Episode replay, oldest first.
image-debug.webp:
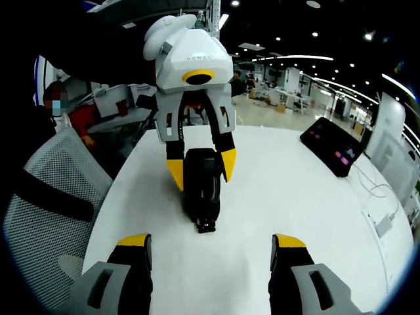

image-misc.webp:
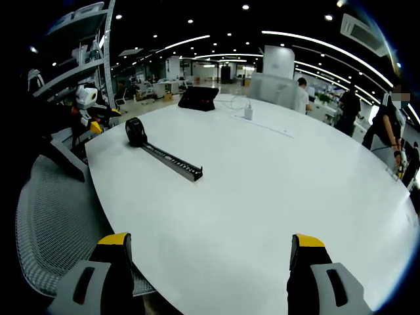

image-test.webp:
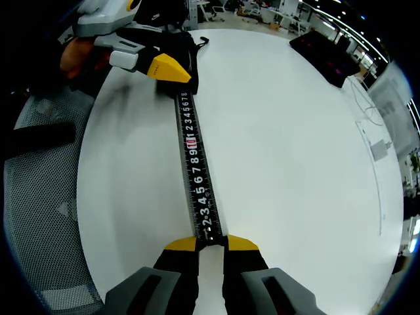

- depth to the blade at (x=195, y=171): 0.125 m
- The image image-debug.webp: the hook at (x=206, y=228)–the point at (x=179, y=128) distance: 0.134 m
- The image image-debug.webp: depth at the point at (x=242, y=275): 0.127 m
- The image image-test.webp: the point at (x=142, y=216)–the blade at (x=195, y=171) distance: 0.077 m
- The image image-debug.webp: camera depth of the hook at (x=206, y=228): 0.174 m
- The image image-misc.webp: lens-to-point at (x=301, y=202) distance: 0.229 m
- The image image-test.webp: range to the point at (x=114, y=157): 0.149 m
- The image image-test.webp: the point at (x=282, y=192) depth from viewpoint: 0.138 m
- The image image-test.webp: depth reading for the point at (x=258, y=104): 0.173 m
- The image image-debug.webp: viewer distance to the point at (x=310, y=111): 3.507 m
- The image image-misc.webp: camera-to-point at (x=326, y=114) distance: 1.897 m
